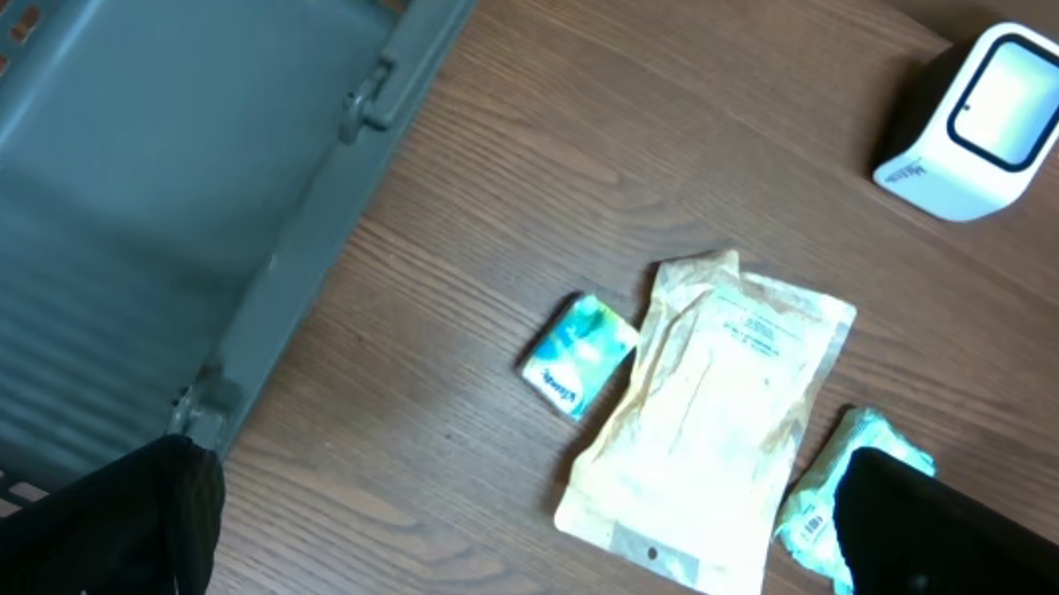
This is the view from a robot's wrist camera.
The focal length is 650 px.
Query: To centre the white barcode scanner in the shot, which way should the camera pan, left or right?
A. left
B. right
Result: B.
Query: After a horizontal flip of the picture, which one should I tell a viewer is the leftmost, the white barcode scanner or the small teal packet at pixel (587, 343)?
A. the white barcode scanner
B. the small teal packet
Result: A.
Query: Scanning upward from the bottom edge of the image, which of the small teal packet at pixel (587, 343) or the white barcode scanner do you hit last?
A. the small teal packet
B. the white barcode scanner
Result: B.
